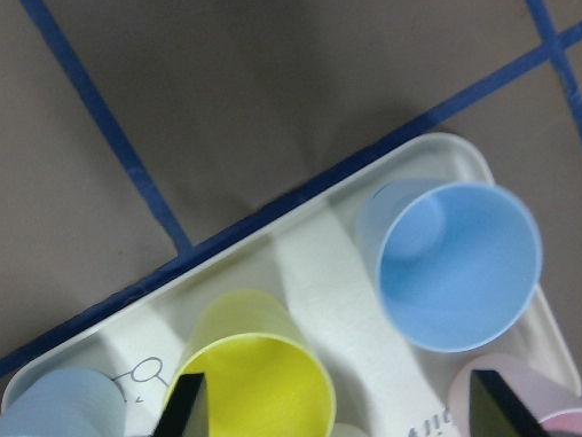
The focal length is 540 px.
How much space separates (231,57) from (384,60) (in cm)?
7.8

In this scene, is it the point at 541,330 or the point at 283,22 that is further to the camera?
the point at 541,330

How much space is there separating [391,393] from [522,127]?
16.9cm

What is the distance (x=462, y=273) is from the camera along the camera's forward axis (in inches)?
10.51

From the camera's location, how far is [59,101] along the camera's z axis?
10.14 inches

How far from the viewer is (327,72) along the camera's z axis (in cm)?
27.2

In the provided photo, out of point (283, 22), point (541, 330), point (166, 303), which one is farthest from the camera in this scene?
point (541, 330)

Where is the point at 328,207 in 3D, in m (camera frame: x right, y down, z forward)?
(0.020, -0.006, 0.285)

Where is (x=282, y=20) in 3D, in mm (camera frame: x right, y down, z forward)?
(-4, -98, 263)

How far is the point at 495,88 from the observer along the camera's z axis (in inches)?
11.21

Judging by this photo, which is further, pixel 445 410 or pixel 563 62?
pixel 445 410

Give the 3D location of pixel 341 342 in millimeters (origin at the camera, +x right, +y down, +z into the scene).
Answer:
(29, 70, 304)

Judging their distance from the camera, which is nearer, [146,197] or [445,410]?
[146,197]

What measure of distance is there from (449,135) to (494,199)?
0.06 metres

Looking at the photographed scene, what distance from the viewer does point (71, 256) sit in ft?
0.91

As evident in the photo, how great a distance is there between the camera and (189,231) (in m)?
0.28

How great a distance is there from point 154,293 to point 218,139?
0.287 feet

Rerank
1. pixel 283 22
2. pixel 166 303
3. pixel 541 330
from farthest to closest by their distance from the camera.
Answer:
pixel 541 330 → pixel 166 303 → pixel 283 22

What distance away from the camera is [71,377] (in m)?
0.28

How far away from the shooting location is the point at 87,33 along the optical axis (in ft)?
0.82

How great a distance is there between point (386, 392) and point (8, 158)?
23.8 cm

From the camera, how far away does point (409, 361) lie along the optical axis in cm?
31.1
